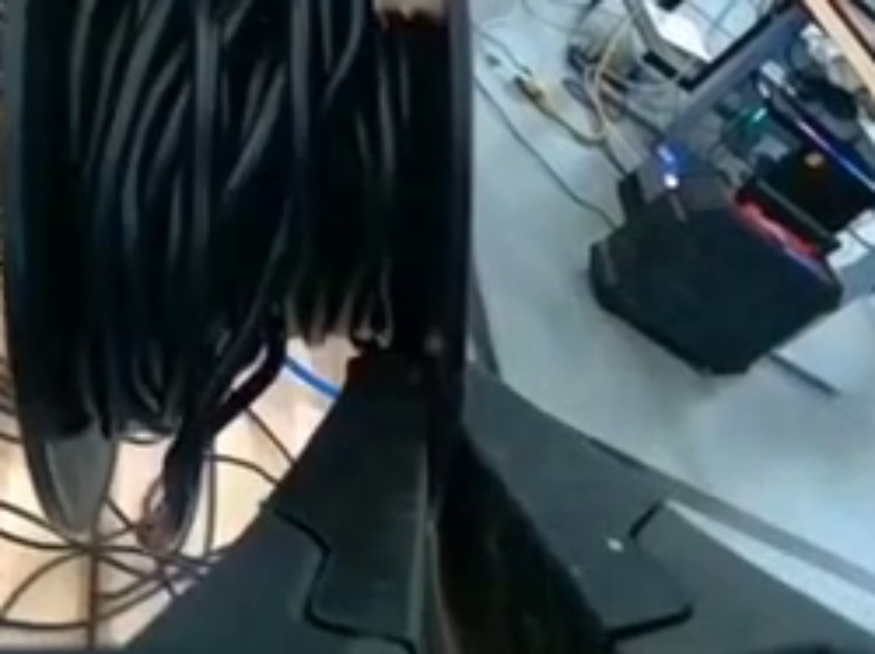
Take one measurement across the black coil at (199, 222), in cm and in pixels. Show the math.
Real span ≈ 3.2 cm
Edge pixels: (72, 216), (400, 234)
Span in the image = sqrt((400 - 72)^2 + (234 - 216)^2) = 328 px
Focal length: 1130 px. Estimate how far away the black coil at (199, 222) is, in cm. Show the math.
Depth = focal length * real span / span in the image = 1130 * 3.2 / 328 = 11.0 cm
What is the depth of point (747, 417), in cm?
283.0
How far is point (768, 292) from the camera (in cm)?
270.5
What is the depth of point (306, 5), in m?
0.112
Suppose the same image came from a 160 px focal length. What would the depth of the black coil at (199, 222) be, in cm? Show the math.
Depth = focal length * real span / span in the image = 160 * 3.2 / 328 = 1.6 cm
